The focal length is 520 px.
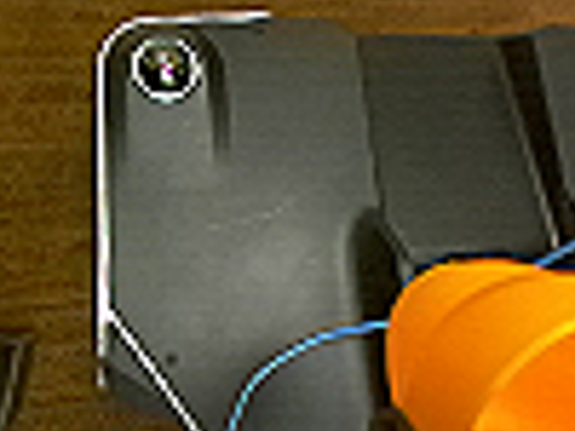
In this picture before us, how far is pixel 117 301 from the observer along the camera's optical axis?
0.40 metres

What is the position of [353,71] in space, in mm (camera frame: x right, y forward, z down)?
(61, 475, -133)

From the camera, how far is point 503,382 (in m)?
0.12

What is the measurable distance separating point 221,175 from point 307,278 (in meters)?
0.11

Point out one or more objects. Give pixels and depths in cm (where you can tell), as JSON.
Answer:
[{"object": "thin blue cable", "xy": [307, 341]}, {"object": "dark plate", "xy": [261, 226], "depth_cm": 43.1}]

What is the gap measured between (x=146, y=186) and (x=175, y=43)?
124mm

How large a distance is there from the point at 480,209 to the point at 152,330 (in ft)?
1.04

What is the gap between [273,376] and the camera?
1.317 feet

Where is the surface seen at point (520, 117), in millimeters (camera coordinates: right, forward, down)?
(245, 534, -103)

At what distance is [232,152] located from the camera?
1.449 ft

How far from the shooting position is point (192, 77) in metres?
0.44

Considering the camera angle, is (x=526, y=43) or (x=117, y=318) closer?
(x=117, y=318)

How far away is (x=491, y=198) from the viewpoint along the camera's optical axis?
0.50 meters

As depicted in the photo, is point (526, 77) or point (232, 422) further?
point (526, 77)

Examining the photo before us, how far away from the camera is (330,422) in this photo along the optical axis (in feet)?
1.31

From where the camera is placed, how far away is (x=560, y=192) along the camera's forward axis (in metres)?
0.49

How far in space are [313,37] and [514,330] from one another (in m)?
0.40

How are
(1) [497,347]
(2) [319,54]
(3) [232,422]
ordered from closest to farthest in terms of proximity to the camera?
(1) [497,347]
(3) [232,422]
(2) [319,54]
